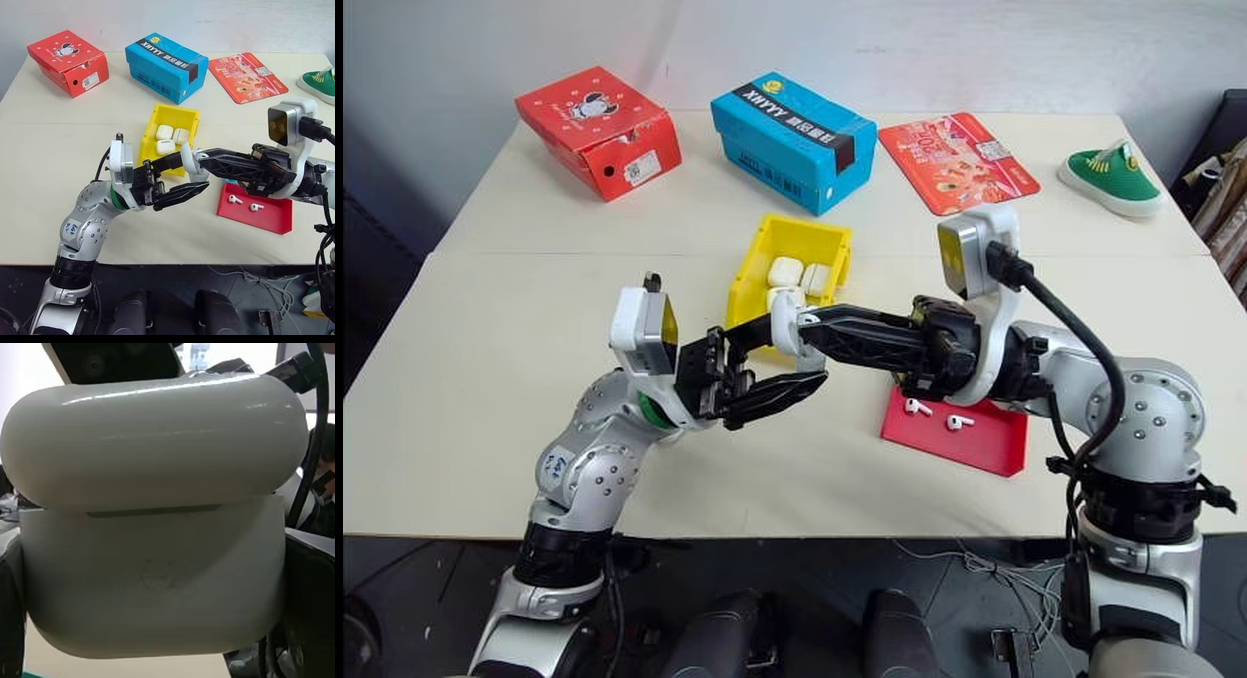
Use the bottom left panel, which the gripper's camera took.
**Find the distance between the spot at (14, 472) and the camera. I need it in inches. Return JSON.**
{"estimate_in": 2.9}

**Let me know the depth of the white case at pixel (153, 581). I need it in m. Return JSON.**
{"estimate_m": 0.087}

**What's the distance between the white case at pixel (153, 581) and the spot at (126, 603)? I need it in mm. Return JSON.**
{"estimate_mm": 7}

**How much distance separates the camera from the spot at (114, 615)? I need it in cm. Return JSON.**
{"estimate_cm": 8.6}

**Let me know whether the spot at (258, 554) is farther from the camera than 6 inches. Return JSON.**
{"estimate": false}

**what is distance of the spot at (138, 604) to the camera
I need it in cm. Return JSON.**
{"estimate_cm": 8.6}

